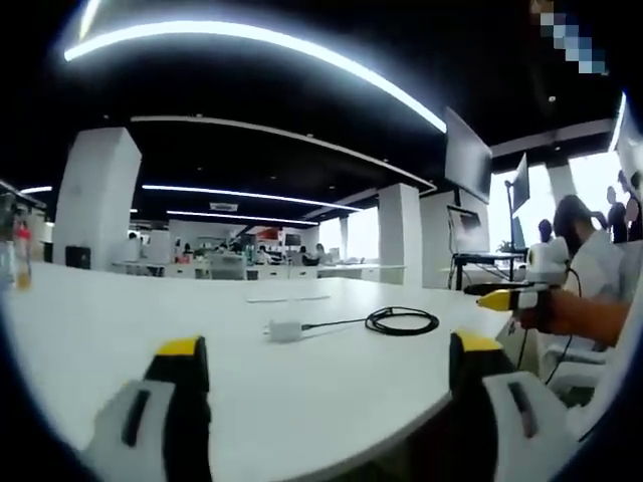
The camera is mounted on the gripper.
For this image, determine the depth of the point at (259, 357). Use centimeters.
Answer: 25.5 centimeters
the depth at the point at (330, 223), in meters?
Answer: 6.463 meters
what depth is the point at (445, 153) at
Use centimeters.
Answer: 73.0 centimeters
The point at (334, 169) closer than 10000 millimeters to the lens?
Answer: yes
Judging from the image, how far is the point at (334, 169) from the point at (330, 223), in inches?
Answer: 95.3 inches
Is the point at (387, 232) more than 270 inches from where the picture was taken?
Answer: no
